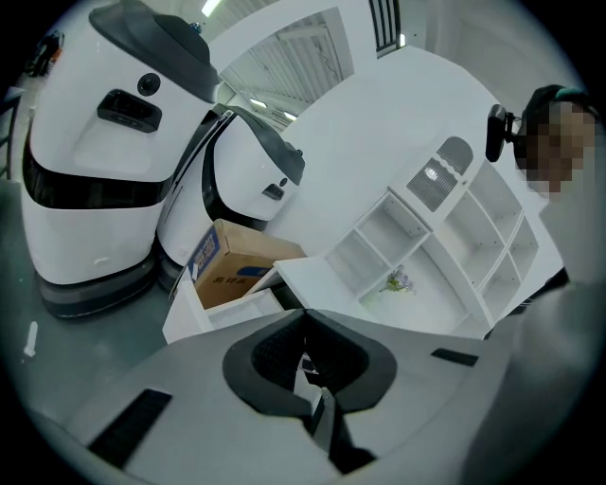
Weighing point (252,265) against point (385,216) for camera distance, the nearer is point (252,265).
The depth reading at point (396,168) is 82.9 centimetres.
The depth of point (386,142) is 85.4 centimetres.
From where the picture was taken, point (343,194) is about 96.9 centimetres away.
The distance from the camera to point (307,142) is 111.3 centimetres.
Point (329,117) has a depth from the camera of 104.7 centimetres.
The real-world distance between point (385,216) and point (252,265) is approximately 82.7 centimetres.
